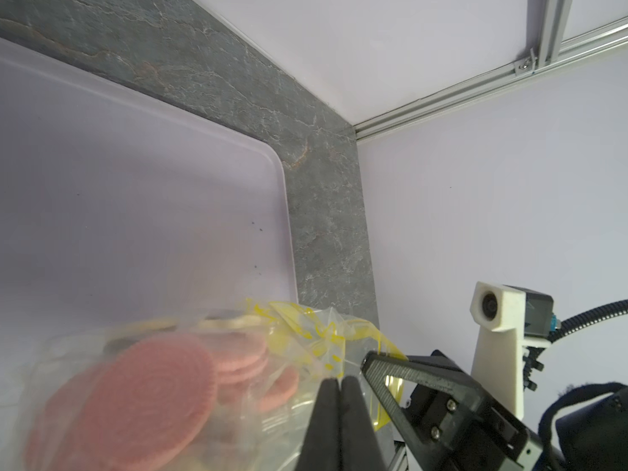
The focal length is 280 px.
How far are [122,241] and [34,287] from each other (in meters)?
0.058

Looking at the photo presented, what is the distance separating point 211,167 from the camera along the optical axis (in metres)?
0.322

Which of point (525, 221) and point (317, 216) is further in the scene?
point (525, 221)

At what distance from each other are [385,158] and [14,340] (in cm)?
67.3

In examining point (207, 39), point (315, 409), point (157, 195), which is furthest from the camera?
point (207, 39)

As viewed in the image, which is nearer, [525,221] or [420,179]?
[525,221]

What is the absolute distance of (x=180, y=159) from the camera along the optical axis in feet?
0.960

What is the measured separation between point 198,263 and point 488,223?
0.564 meters

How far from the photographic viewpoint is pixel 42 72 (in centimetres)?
21.5

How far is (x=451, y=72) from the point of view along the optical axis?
561mm

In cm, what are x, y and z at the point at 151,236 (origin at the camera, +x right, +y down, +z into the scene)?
(-14.1, 0.1, 26.0)

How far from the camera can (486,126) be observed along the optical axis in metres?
0.590

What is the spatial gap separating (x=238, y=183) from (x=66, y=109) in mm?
160

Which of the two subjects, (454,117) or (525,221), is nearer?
(525,221)

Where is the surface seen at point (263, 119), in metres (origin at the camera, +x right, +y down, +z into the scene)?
(-0.070, -0.154, 0.410)

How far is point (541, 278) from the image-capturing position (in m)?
0.525

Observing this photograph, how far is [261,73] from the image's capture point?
423 millimetres

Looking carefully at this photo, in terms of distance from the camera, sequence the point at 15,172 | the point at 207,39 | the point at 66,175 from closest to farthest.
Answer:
1. the point at 15,172
2. the point at 66,175
3. the point at 207,39

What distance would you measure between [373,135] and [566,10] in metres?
0.397

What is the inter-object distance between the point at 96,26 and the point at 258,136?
18.6 centimetres

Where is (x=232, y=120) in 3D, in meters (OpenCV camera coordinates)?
(-0.100, -0.134, 0.362)

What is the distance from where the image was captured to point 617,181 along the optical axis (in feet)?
1.542

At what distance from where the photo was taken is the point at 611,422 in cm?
16.7
